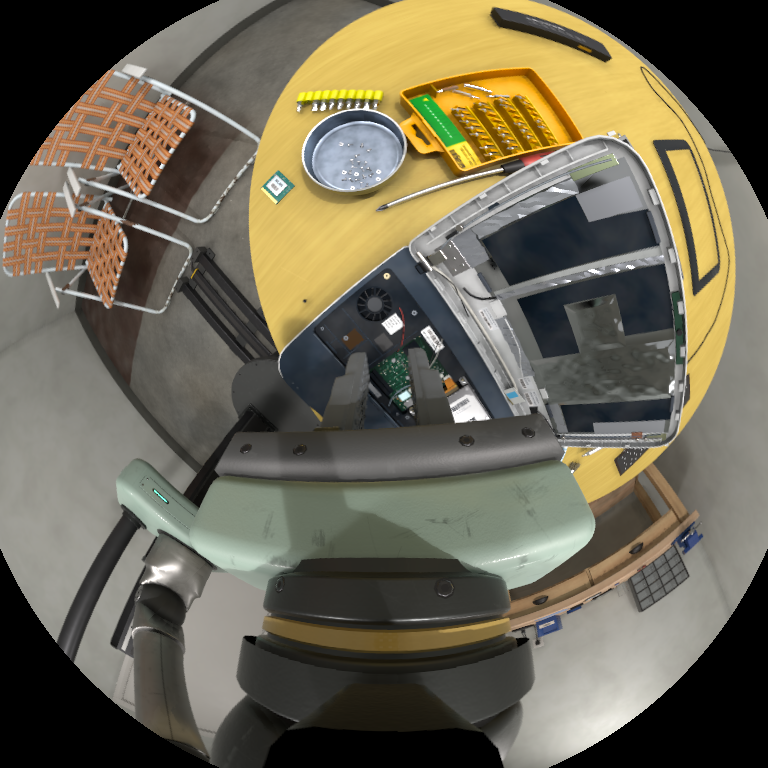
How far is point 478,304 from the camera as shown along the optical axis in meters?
0.193

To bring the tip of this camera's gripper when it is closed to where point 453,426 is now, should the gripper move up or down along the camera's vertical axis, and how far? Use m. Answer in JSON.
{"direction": "down", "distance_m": 0.026}

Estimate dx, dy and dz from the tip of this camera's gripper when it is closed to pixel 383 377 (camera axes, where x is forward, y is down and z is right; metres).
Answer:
(0.099, 0.006, -0.003)

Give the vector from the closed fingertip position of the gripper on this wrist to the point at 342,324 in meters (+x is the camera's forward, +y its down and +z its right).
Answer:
(0.068, -0.043, -0.042)

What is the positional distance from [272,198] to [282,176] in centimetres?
2.6

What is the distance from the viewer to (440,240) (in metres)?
0.169

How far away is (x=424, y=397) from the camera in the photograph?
111 millimetres

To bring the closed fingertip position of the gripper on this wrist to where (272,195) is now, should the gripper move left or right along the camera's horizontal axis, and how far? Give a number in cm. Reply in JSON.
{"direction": "left", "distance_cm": 11.4}

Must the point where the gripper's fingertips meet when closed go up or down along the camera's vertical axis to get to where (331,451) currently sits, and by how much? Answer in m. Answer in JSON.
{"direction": "down", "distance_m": 0.033}

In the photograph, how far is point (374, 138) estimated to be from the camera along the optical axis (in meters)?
0.156

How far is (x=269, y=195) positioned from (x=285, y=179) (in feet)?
0.076

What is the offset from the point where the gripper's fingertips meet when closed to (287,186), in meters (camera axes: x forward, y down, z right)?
(0.018, -0.181, -0.098)

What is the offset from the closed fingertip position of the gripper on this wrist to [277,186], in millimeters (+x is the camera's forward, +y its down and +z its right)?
(16, -182, -108)

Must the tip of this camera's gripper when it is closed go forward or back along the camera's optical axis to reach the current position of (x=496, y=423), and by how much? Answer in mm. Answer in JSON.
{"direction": "back", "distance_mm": 89}

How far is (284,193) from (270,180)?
0.025 m

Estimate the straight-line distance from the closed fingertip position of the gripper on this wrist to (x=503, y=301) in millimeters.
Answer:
106

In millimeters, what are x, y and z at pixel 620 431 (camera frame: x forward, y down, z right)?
(170, 48, 238)

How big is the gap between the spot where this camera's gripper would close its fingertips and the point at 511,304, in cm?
10.9

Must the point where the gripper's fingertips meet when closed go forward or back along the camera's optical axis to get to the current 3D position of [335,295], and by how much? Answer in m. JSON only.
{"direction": "forward", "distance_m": 0.073}

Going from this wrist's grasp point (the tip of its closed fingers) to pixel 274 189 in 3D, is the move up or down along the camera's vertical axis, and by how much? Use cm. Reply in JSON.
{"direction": "up", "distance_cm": 18.0}
